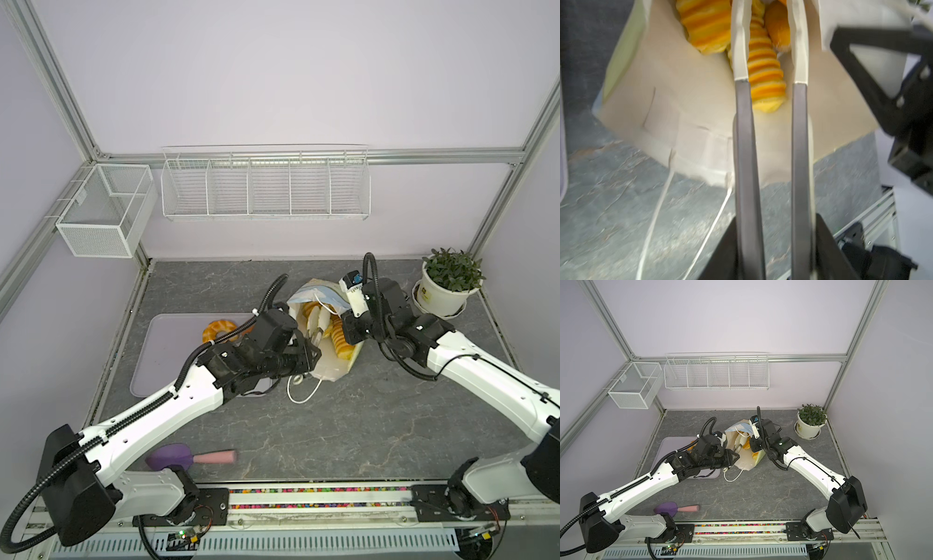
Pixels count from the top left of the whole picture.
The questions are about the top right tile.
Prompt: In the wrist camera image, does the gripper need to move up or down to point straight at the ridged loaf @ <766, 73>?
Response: To line up on the ridged loaf @ <766, 73>, the camera view shows the gripper should go up.

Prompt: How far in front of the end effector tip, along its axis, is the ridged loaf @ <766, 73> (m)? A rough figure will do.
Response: The fingertips would draw even with the ridged loaf @ <766, 73> after a forward move of 0.18 meters.

